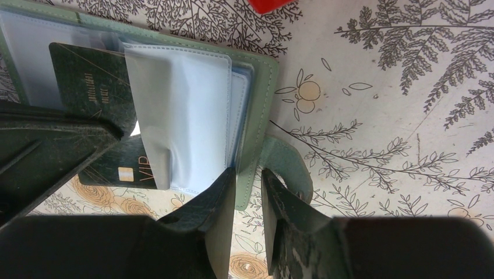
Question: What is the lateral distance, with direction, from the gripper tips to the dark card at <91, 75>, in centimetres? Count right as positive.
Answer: -7.8

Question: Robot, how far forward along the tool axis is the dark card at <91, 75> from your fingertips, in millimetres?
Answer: 25

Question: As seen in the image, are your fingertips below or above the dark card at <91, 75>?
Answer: below

